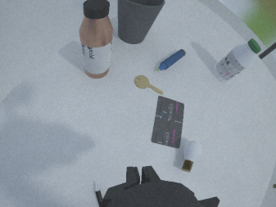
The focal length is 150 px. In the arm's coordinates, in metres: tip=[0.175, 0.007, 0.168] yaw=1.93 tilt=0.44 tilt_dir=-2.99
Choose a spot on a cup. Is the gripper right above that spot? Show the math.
Cup: pixel (135, 14)
Going straight down, the gripper lands at: (123, 169)
Offset right in the image ≈ 0.014 m
Offset up in the image ≈ 0.237 m
Image right, in the arm's axes = (cos(yaw), sin(yaw)) = (cos(1.93), sin(1.93)) = (-0.352, 0.936)
Image up, in the arm's axes = (-sin(yaw), cos(yaw)) = (-0.936, -0.352)
Move = offset right × image right + offset up × image up = 0.014 × (-0.352, 0.936) + 0.237 × (-0.936, -0.352) = (-0.227, -0.070) m
New position = tip + move = (0.175, 0.007) + (-0.227, -0.070) = (-0.052, -0.063) m
Length of the move = √((-0.227)² + (-0.070)²) = 0.238 m
Lined up (within 0.02 m)? 0.238 ≥ 0.02, so no
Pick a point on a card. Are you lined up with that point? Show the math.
Card: pixel (168, 123)
Going straight down, the gripper lands at: (123, 169)
Offset right in the image ≈ 0.080 m
Offset up in the image ≈ 0.075 m
Image right, in the arm's axes = (cos(yaw), sin(yaw)) = (cos(1.93), sin(1.93)) = (-0.352, 0.936)
Image up, in the arm's axes = (-sin(yaw), cos(yaw)) = (-0.936, -0.352)
Move = offset right × image right + offset up × image up = 0.080 × (-0.352, 0.936) + 0.075 × (-0.936, -0.352) = (-0.098, 0.048) m
New position = tip + move = (0.175, 0.007) + (-0.098, 0.048) = (0.077, 0.055) m
Length of the move = √((-0.098)² + 0.048²) = 0.109 m
Lined up (within 0.02 m)? 0.109 ≥ 0.02, so no
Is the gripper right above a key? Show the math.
Key: pixel (145, 83)
Going straight down, the gripper lands at: (123, 169)
Offset right in the image ≈ 0.043 m
Offset up in the image ≈ 0.146 m
Image right, in the arm's axes = (cos(yaw), sin(yaw)) = (cos(1.93), sin(1.93)) = (-0.352, 0.936)
Image up, in the arm's axes = (-sin(yaw), cos(yaw)) = (-0.936, -0.352)
Move = offset right × image right + offset up × image up = 0.043 × (-0.352, 0.936) + 0.146 × (-0.936, -0.352) = (-0.152, -0.011) m
New position = tip + move = (0.175, 0.007) + (-0.152, -0.011) = (0.023, -0.004) m
Length of the move = √((-0.152)² + (-0.011)²) = 0.152 m
Lined up (within 0.02 m)? 0.152 ≥ 0.02, so no
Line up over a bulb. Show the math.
Bulb: pixel (191, 155)
Going straight down, the gripper lands at: (123, 169)
Offset right in the image ≈ 0.105 m
Offset up in the image ≈ 0.017 m
Image right, in the arm's axes = (cos(yaw), sin(yaw)) = (cos(1.93), sin(1.93)) = (-0.352, 0.936)
Image up, in the arm's axes = (-sin(yaw), cos(yaw)) = (-0.936, -0.352)
Move = offset right × image right + offset up × image up = 0.105 × (-0.352, 0.936) + 0.017 × (-0.936, -0.352) = (-0.053, 0.092) m
New position = tip + move = (0.175, 0.007) + (-0.053, 0.092) = (0.122, 0.099) m
Length of the move = √((-0.053)² + 0.092²) = 0.106 m
Already lined up (within 0.02 m)? 0.106 ≥ 0.02, so no
